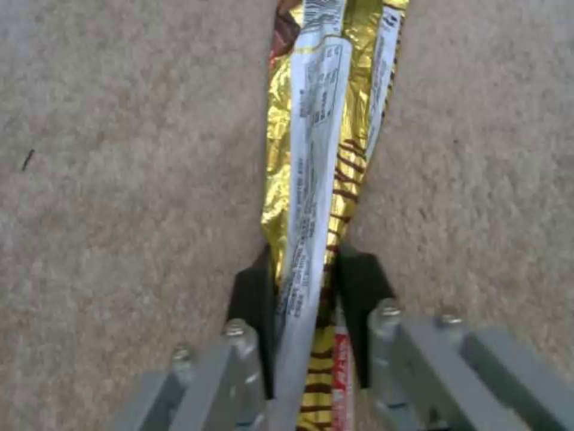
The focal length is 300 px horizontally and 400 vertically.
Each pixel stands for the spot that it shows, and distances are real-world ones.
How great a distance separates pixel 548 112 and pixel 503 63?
0.080 feet

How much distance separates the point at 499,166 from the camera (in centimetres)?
12.3

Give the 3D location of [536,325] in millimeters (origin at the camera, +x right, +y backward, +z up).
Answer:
(93, -109, -32)

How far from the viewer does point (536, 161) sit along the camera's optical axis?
0.122m

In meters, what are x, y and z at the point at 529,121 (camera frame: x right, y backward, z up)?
(0.104, -0.126, 0.029)

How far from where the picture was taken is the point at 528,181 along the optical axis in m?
0.121

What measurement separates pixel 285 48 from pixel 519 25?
10.8cm

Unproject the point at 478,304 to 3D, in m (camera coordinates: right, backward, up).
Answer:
(0.074, -0.114, -0.027)

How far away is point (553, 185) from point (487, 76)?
4.3cm

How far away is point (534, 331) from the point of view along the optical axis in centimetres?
10.9

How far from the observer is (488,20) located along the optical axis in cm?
13.6

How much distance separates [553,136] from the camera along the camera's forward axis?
0.124 metres

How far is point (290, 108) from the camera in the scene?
13.1 cm

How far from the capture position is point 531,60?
13.2cm

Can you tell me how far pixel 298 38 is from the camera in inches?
5.43
